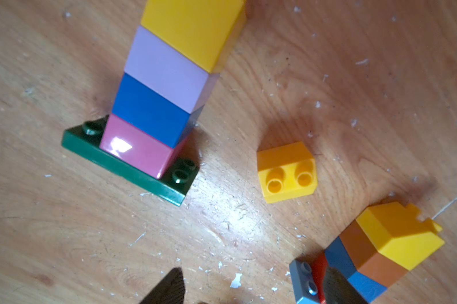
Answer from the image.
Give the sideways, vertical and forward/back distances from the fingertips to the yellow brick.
right 19 millimetres / up 38 millimetres / forward 32 millimetres
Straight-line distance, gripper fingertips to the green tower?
approximately 86 millimetres
